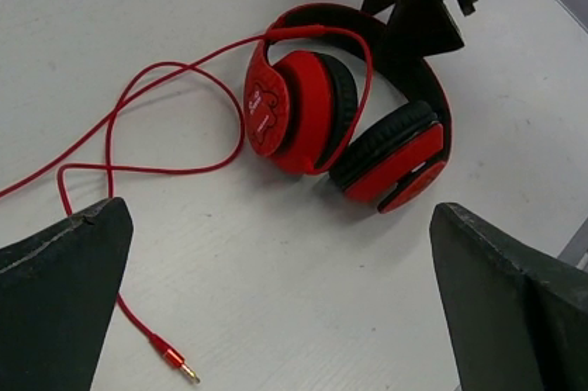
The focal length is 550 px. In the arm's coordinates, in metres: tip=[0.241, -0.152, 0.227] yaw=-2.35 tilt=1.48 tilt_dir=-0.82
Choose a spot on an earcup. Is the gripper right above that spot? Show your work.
Earcup: at (379, 159)
Going straight down, the gripper lands at: (141, 372)
Gap right in the image ≈ 0.123 m
Gap up in the image ≈ 0.133 m
Image right, in the arm's axes = (cos(yaw), sin(yaw)) = (cos(-2.35), sin(-2.35)) = (-0.703, -0.711)
Image up, in the arm's axes = (-sin(yaw), cos(yaw)) = (0.711, -0.703)
Move = gap right × image right + gap up × image up = 0.123 × (-0.703, -0.711) + 0.133 × (0.711, -0.703) = (0.008, -0.181) m
New position = tip + move = (0.241, -0.152) + (0.008, -0.181) = (0.249, -0.333) m
Length of the move = √(0.008² + (-0.181)²) = 0.181 m
Lined up (within 0.02 m)? 0.181 ≥ 0.02, so no
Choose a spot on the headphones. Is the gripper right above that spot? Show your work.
Headphones: at (300, 100)
Going straight down, the gripper lands at: (141, 372)
Gap right in the image ≈ 0.063 m
Gap up in the image ≈ 0.159 m
Image right, in the arm's axes = (cos(yaw), sin(yaw)) = (cos(-2.35), sin(-2.35)) = (-0.703, -0.711)
Image up, in the arm's axes = (-sin(yaw), cos(yaw)) = (0.711, -0.703)
Move = gap right × image right + gap up × image up = 0.063 × (-0.703, -0.711) + 0.159 × (0.711, -0.703) = (0.069, -0.157) m
New position = tip + move = (0.241, -0.152) + (0.069, -0.157) = (0.310, -0.309) m
Length of the move = √(0.069² + (-0.157)²) = 0.171 m
Lined up (within 0.02 m)? 0.171 ≥ 0.02, so no
